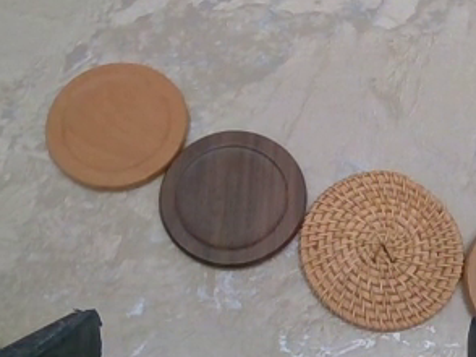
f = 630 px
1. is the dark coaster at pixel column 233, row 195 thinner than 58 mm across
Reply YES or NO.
NO.
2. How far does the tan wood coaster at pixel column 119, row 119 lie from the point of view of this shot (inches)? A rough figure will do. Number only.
16
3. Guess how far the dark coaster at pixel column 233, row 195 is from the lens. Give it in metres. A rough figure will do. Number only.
0.39
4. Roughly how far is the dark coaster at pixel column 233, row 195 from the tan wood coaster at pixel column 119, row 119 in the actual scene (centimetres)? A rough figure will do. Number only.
9
